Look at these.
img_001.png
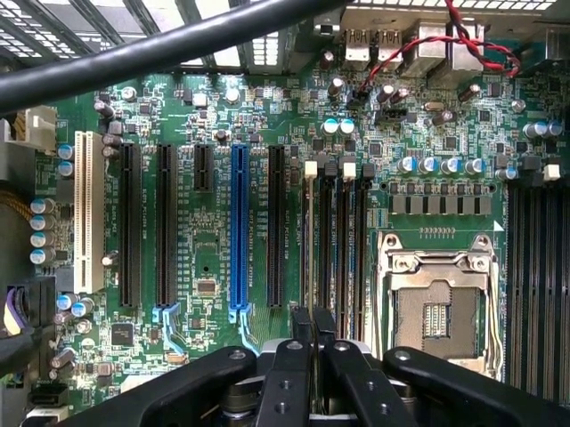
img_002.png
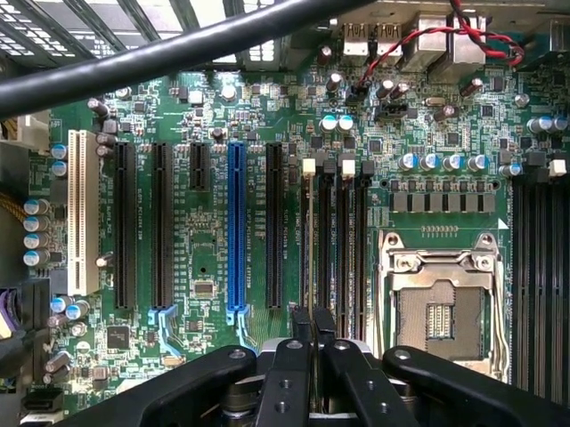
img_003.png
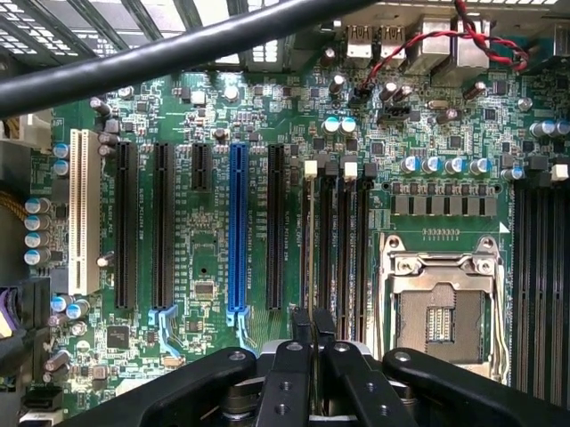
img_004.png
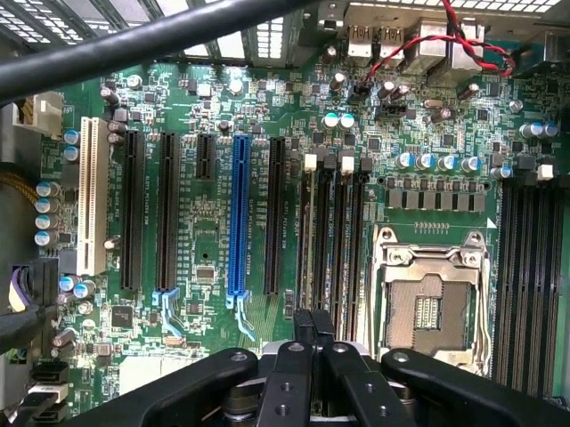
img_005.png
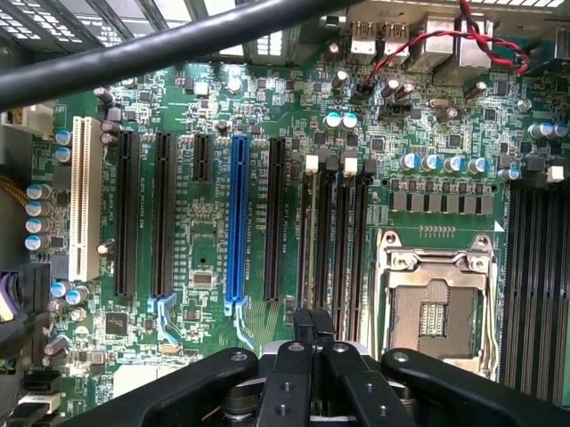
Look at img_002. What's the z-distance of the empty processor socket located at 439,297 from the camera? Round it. 0.20 m
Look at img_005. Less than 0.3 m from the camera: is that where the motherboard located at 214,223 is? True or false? True
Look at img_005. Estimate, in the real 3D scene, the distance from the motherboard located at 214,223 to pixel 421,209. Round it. 0.12 m
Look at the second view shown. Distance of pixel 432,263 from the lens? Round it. 0.20 m
